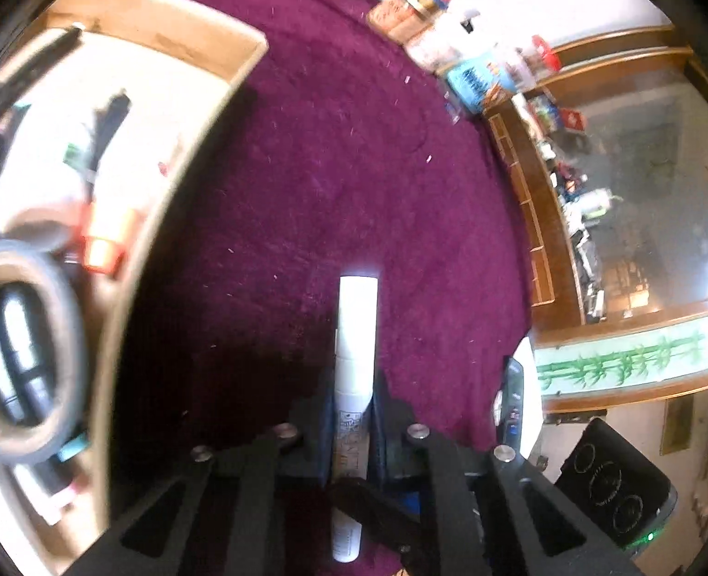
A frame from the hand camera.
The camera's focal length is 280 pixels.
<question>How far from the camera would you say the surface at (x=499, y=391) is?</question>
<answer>It's about 30.2 cm away.</answer>
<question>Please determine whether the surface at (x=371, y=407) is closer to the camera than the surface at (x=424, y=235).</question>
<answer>Yes.</answer>
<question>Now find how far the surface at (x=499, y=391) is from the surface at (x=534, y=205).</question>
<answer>approx 91.9 cm</answer>
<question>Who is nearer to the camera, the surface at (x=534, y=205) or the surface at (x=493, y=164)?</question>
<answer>The surface at (x=493, y=164) is closer.</answer>
